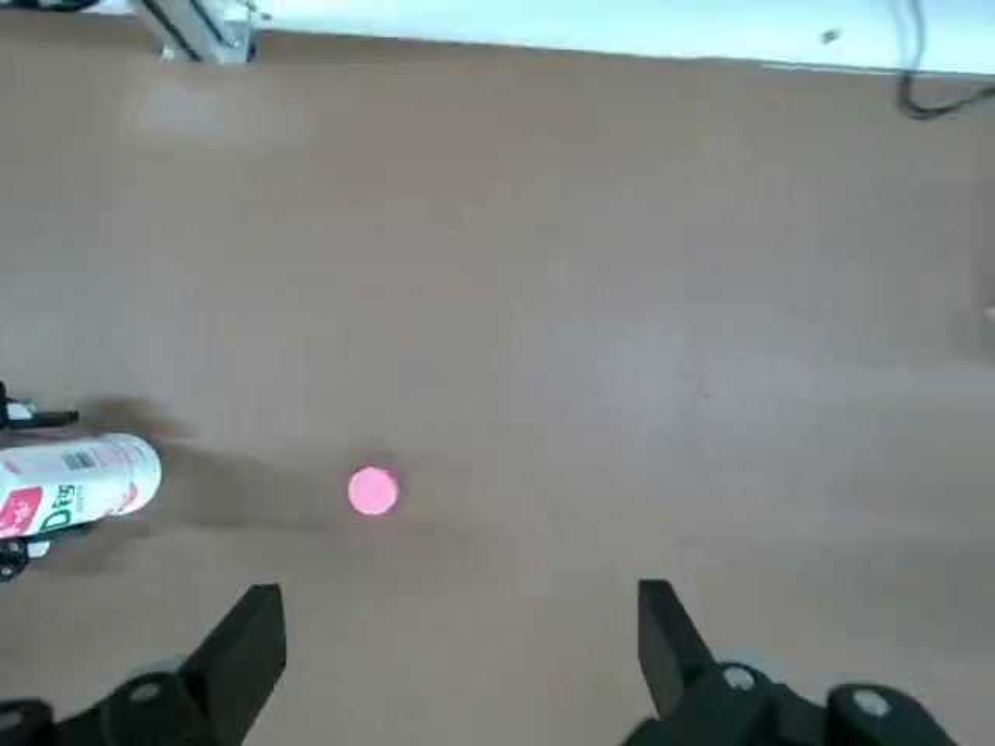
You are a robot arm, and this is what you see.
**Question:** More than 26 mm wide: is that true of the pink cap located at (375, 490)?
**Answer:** Yep

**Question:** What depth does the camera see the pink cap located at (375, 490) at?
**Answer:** 0.503 m

